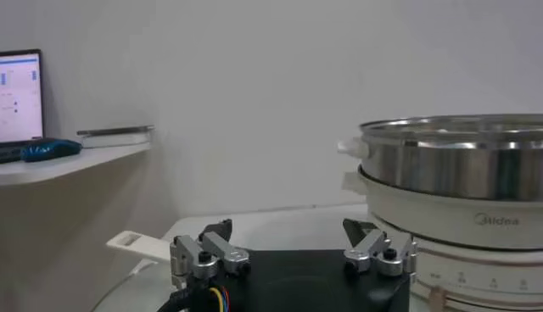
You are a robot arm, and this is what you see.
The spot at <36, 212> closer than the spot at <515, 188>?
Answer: no
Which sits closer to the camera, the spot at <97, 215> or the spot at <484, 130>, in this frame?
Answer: spot at <484, 130>
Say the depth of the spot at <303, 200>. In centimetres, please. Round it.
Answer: 73
